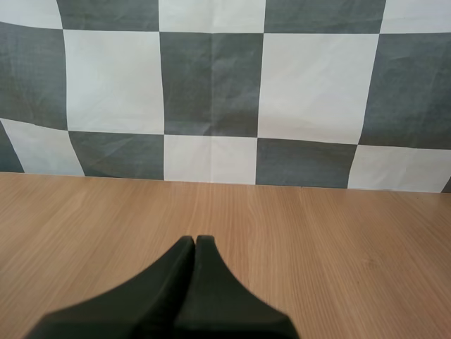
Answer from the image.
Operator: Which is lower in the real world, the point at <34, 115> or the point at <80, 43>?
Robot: the point at <34, 115>
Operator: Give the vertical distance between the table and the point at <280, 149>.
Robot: 5.5 centimeters
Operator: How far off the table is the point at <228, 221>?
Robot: 0.0 centimeters
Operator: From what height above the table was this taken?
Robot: 23.8 centimeters
